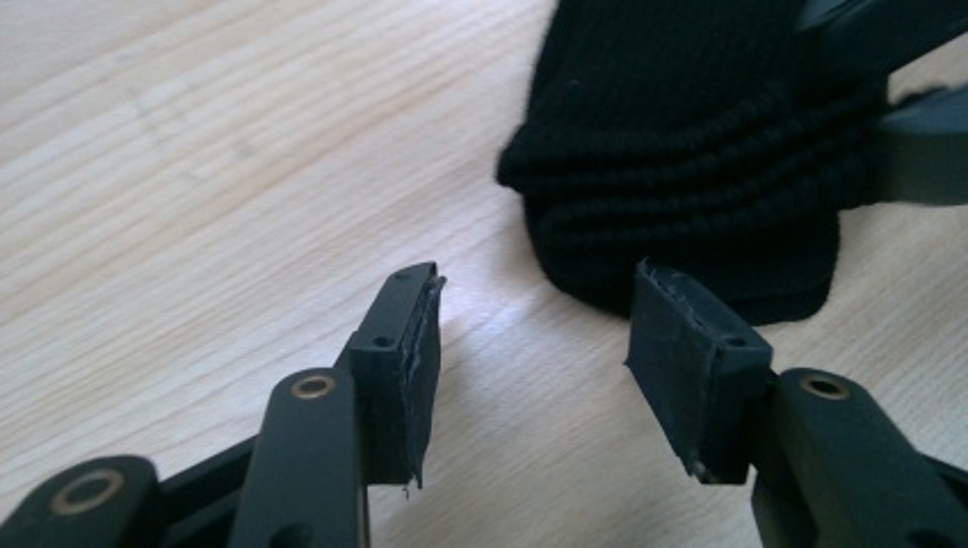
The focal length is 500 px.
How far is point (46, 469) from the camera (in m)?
0.112
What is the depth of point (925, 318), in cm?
12.2
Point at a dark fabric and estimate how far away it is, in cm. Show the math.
Pixel: (688, 163)
Edge pixels: (509, 143), (876, 169)
Size in the image = sqrt((876 - 509)^2 + (169 - 143)^2) = 368 px
Actual size ≈ 6.1 cm
Depth = focal length * actual size / size in the image = 500 * 6.1 / 368 = 8.3 cm
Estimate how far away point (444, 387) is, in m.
0.118
